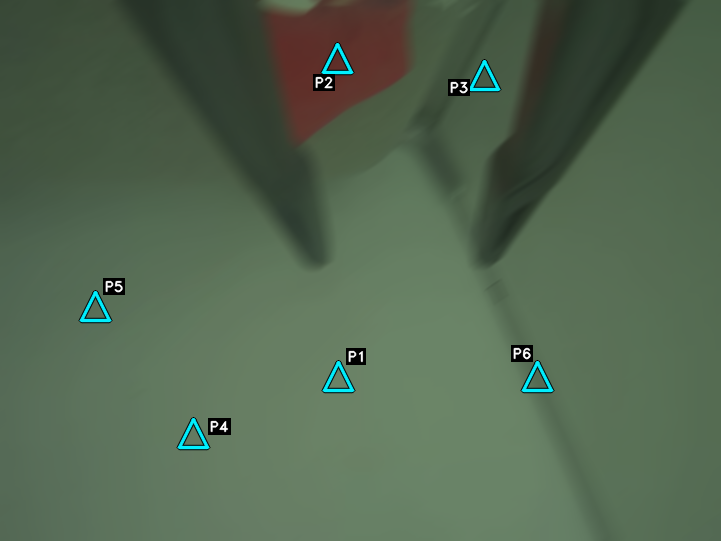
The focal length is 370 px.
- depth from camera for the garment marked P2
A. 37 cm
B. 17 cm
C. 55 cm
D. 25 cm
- D. 25 cm
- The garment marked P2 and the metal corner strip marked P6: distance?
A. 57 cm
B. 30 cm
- A. 57 cm
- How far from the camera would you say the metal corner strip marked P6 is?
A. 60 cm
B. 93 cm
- A. 60 cm
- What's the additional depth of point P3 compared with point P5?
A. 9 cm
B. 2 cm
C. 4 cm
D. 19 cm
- D. 19 cm
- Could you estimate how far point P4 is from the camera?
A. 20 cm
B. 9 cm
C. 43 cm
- C. 43 cm
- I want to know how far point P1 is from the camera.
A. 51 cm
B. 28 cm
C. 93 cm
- A. 51 cm
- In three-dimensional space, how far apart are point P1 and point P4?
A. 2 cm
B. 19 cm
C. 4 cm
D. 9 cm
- B. 19 cm
